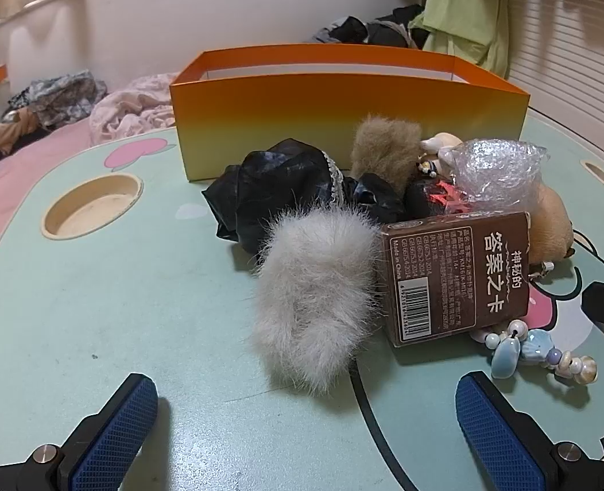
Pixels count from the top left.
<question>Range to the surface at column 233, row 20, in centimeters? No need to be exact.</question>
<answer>Around 115 centimeters.</answer>
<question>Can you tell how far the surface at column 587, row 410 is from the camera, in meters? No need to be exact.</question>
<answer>Depth: 0.09 meters.</answer>
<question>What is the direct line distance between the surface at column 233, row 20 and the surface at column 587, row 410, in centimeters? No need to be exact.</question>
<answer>They're about 146 centimeters apart.</answer>
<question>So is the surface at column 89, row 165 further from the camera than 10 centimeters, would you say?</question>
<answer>Yes.</answer>
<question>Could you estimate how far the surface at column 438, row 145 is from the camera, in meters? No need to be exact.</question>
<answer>It's about 0.17 meters away.</answer>
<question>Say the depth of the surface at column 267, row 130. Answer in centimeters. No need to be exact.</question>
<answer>It's roughly 20 centimeters from the lens.</answer>
